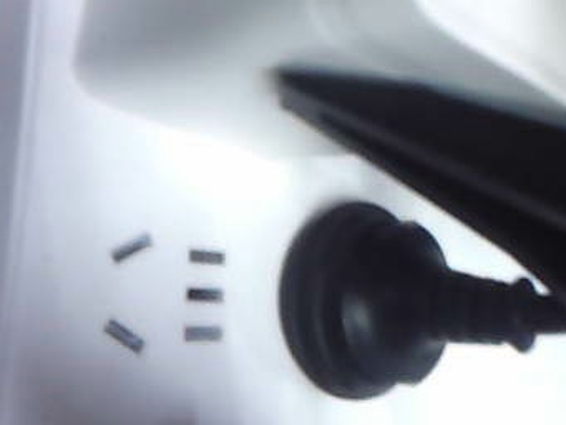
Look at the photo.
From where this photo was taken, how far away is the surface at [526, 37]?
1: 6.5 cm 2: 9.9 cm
1
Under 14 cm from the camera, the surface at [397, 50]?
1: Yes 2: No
1
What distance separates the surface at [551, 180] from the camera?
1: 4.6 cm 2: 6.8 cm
2
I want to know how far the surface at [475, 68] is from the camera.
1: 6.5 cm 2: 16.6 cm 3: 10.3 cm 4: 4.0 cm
1
